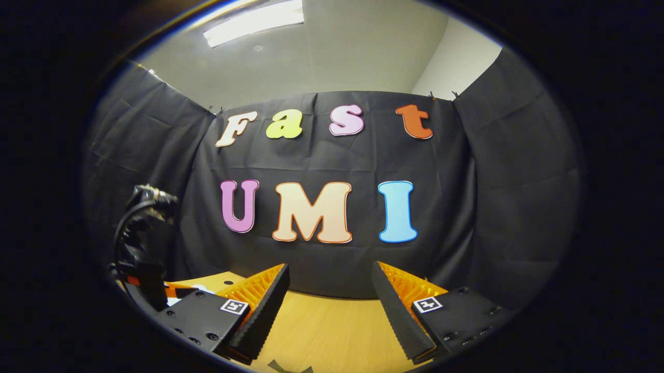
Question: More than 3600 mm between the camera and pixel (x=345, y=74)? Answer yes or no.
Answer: No.

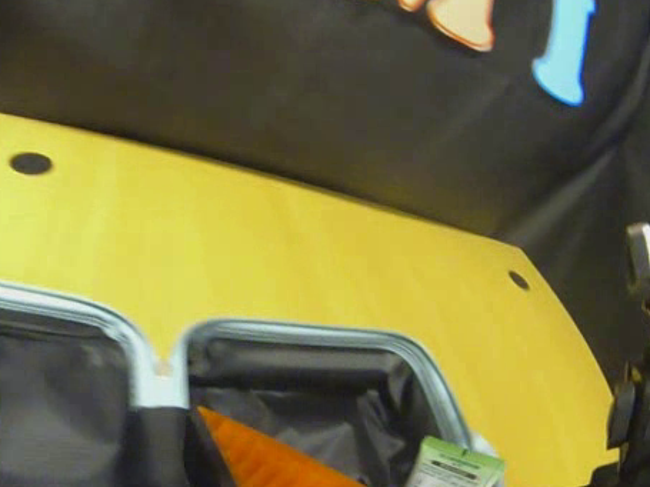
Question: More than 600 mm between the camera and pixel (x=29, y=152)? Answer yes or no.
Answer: No.

